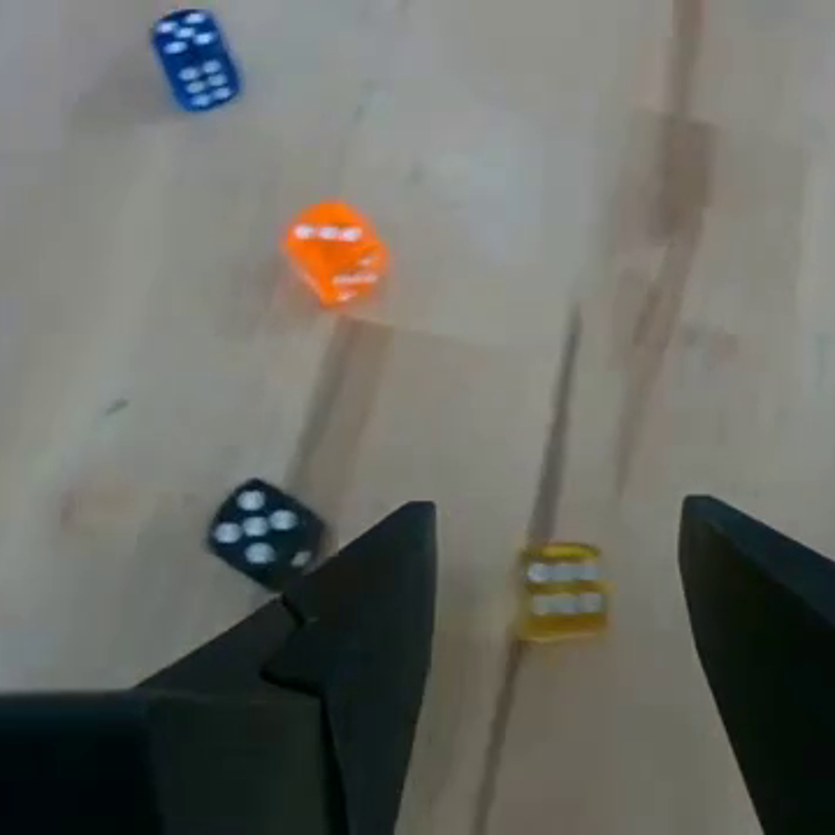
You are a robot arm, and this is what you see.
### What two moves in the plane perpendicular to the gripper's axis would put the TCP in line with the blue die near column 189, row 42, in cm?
7.2 centimetres to the left, 7.3 centimetres up

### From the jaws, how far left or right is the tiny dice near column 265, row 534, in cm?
4.6 centimetres to the left

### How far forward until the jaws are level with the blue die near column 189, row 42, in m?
0.070 metres

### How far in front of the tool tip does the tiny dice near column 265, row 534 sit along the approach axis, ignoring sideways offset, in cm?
0.6 centimetres

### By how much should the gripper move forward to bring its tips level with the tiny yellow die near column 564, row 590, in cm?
0.5 centimetres

